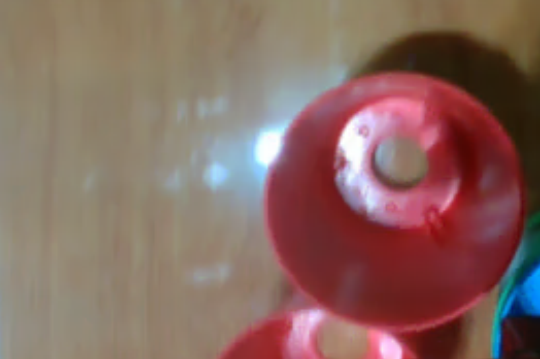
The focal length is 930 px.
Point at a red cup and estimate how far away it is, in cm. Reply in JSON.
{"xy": [396, 244], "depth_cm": 34.7}
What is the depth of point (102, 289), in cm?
38.2
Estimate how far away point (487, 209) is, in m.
0.313
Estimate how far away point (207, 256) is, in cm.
37.9
